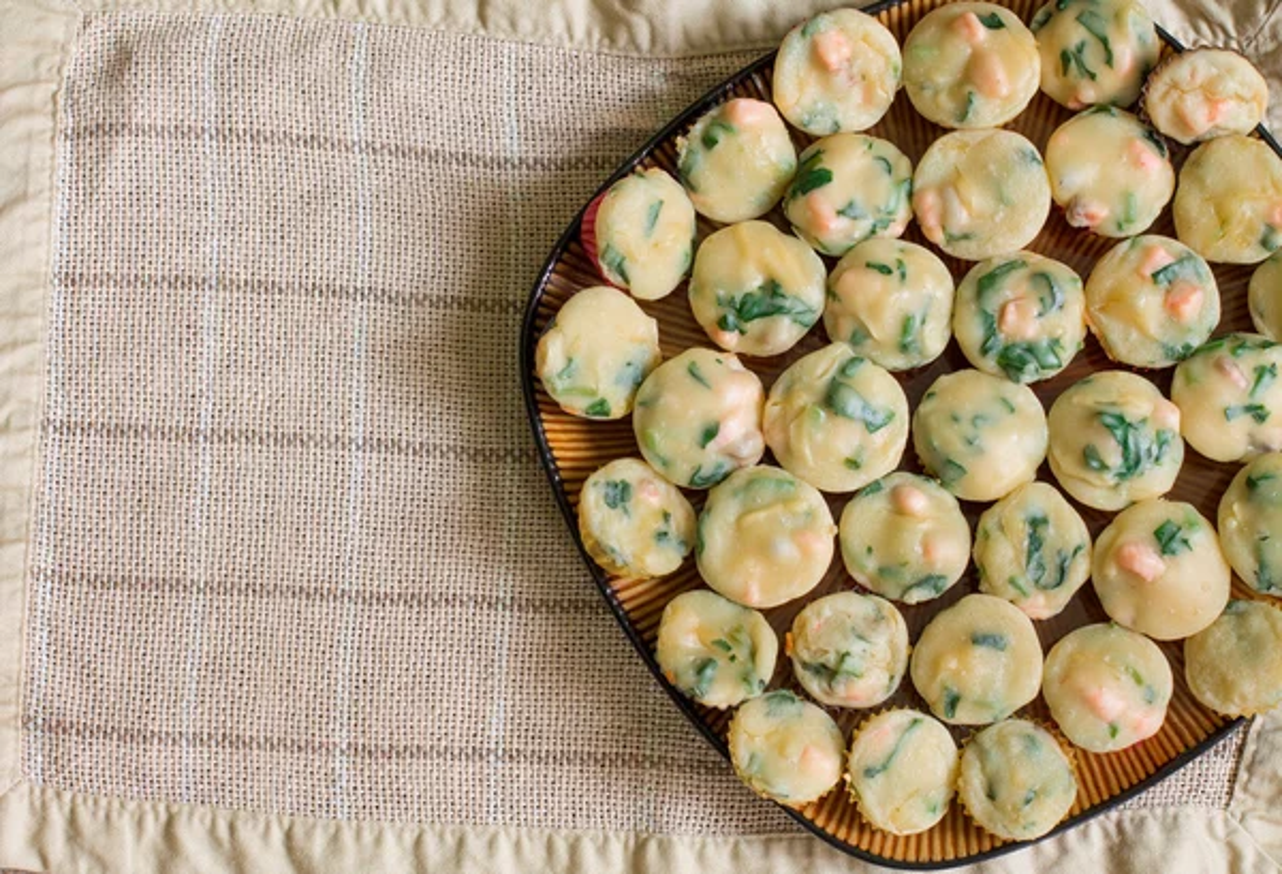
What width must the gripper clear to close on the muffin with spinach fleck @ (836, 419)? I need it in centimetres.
4.7 cm.

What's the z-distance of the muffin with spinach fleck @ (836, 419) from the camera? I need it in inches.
24.7 in.

